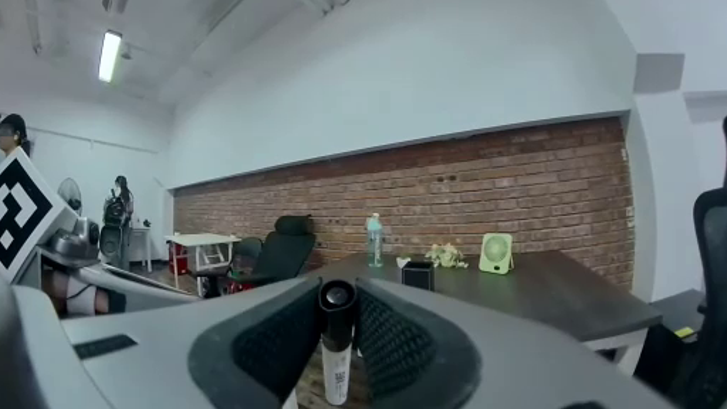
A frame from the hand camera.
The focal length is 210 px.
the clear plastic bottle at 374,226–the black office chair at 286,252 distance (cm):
74
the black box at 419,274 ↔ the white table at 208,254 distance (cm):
211
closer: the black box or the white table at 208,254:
black box
